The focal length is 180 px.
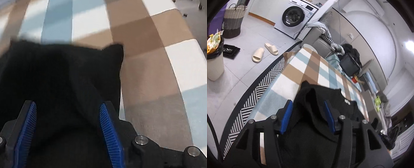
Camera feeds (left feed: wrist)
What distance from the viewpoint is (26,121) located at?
92mm

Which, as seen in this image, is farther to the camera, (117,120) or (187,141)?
(187,141)

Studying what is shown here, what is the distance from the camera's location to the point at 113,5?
0.300 m

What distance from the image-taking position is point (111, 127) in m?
0.097

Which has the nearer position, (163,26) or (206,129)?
(206,129)

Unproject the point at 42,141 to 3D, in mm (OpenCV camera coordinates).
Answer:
(-64, 64, 184)

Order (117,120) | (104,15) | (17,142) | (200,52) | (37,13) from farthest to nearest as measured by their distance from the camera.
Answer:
(37,13) → (104,15) → (200,52) → (117,120) → (17,142)

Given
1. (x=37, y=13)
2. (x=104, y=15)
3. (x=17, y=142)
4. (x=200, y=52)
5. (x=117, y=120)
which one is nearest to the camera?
(x=17, y=142)

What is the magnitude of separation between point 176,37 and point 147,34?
41 mm

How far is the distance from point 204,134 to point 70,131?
0.140 metres

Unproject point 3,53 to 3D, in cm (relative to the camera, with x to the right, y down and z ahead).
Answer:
(-21.9, -6.5, 35.0)

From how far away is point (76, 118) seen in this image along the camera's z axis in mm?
189

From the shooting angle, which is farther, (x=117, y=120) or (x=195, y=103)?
(x=195, y=103)

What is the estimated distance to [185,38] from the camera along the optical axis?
0.216 metres

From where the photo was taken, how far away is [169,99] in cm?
18.7

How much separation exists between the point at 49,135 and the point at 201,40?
2.580 ft

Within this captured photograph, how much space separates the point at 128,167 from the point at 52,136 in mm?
134

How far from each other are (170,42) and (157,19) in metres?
0.050

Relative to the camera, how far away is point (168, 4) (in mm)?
256

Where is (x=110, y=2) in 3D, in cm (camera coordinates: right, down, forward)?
(1.8, -14.7, 30.8)

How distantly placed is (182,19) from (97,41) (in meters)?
0.133

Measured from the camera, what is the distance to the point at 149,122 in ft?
0.597

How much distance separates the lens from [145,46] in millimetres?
232
